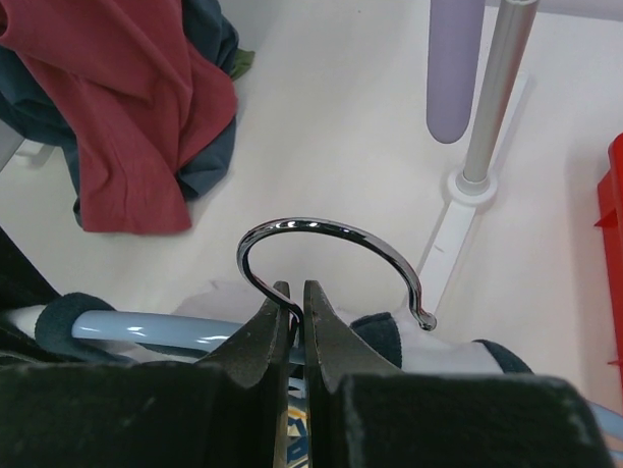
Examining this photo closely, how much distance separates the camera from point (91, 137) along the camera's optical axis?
0.449 metres

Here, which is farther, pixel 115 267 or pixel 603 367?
pixel 115 267

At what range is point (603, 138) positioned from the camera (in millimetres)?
481

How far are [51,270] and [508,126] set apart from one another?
2.029 feet

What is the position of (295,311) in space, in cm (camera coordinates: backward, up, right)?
(-11.2, -2.2, -0.4)

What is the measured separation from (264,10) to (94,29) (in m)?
0.376

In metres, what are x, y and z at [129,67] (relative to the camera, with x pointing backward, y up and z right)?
(-0.421, 0.177, -0.194)

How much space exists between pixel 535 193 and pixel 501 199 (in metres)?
0.040

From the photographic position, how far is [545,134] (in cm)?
49.5

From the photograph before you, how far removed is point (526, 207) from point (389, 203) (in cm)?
15.7

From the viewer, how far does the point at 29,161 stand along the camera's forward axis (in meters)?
0.604

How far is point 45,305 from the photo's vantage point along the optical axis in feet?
0.566

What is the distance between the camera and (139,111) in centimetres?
45.9

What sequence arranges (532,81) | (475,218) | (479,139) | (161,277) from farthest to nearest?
(532,81) > (161,277) > (475,218) > (479,139)

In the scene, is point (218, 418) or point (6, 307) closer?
point (218, 418)

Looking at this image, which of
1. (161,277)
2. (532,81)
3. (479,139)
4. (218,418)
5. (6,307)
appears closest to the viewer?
(218,418)

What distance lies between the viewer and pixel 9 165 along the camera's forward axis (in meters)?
0.618

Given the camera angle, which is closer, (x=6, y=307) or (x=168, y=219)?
(x=6, y=307)

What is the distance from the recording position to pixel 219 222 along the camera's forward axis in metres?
0.515

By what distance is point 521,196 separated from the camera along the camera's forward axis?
46.6 cm

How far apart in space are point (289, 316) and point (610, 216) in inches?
17.10

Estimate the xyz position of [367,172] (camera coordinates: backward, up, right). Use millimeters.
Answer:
(-512, 78, 72)

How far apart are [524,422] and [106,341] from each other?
0.574 feet
